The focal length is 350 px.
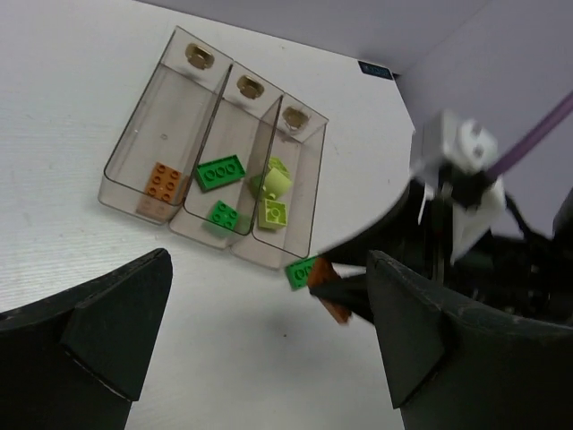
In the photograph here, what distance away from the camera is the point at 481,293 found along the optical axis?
0.232m

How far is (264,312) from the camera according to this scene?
0.427 metres

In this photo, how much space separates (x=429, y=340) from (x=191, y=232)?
0.338 meters

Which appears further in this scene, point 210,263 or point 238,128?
point 238,128

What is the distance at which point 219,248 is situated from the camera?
0.425 meters

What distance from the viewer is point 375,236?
28.6 cm

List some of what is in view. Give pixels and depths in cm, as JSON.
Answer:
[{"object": "orange lego", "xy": [163, 178], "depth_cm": 40.6}, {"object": "containers", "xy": [132, 149], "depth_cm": 40.9}]

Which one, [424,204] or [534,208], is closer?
[424,204]

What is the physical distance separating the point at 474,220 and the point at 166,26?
0.493 metres

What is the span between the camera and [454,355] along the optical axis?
0.073 meters

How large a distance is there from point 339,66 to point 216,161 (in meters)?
0.403

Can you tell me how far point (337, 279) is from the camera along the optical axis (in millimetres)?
294

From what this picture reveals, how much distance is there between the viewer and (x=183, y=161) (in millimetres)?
439

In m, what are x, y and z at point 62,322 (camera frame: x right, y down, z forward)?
(-0.048, 0.023, 0.076)

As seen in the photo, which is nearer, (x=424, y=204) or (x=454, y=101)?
(x=424, y=204)

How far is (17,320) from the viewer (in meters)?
0.073

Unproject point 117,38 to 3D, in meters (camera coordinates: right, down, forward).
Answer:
(-0.210, -0.232, 0.451)

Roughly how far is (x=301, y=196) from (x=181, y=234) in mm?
175
